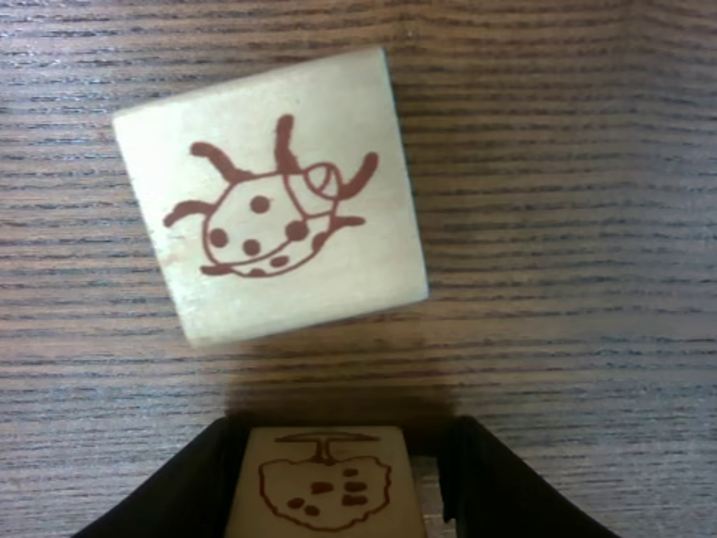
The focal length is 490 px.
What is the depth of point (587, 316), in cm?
9.4
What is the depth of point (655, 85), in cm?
8.2
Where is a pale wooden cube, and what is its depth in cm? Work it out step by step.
Position in the image: (263, 156)
Edge pixels: (149, 229), (407, 172)
Apparent size = √((407 - 149)² + (229 - 172)²) = 264 px
Real size ≈ 3.0 cm
Depth = focal length × real size / apparent size = 490 × 3.0 / 264 = 5.6 cm
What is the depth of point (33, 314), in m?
0.090
